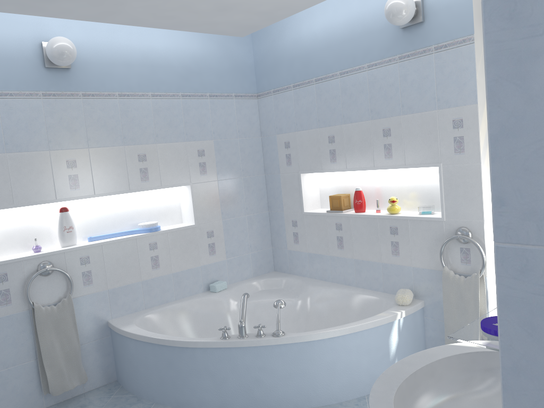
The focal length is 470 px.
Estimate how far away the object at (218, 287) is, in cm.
384.6
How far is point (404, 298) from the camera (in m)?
3.059
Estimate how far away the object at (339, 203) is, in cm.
369.0
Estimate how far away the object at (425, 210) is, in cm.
312.4
